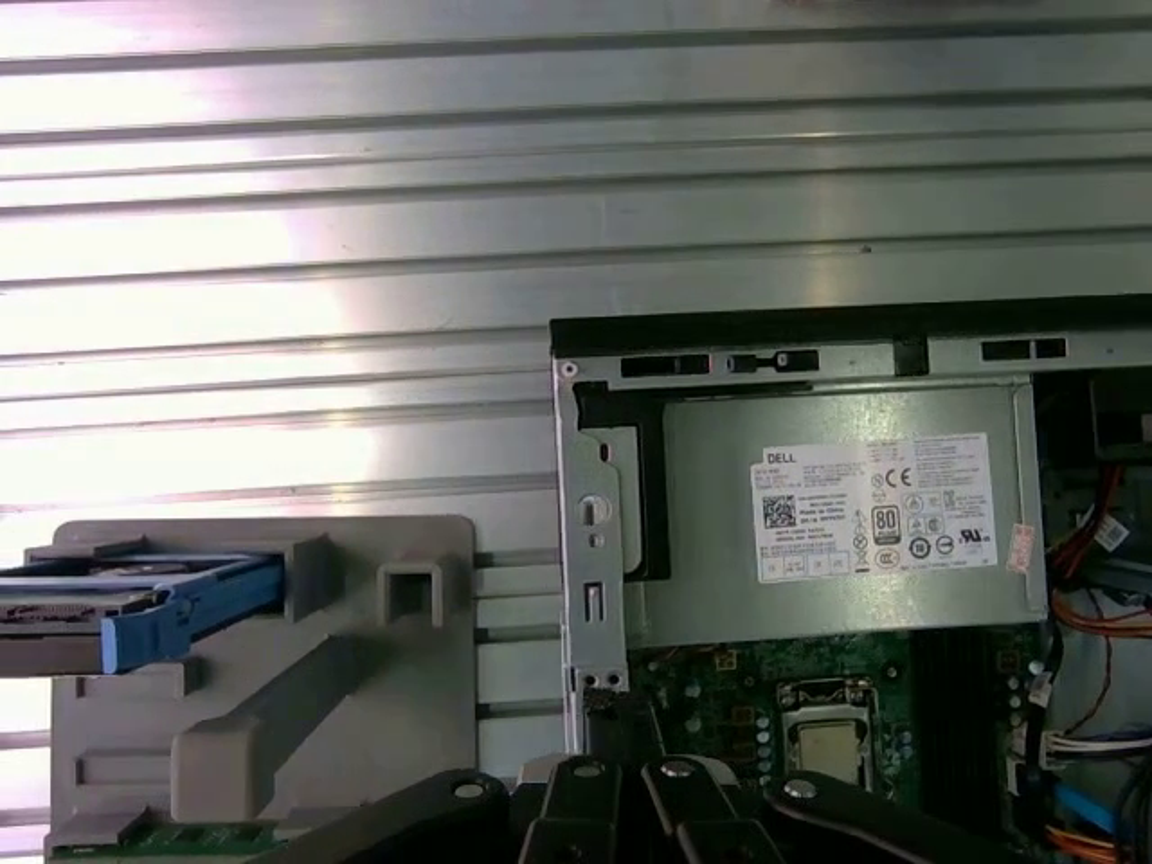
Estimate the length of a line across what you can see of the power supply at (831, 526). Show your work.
True size ≈ 7.7 cm
Endpoints: (822, 388), (838, 632)
Size in pixels = √((838 − 822)² + (632 − 388)²) = 245 px
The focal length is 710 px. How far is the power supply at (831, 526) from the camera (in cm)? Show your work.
Depth = focal length × true size ÷ size in pixels = 710 × 7.7 ÷ 245 = 22.3 cm
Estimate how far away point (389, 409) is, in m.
0.379
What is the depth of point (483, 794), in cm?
10.2
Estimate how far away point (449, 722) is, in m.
0.368
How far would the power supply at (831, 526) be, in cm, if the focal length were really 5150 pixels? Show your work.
Depth = focal length × true size ÷ size in pixels = 5150 × 7.7 ÷ 245 = 161.9 cm
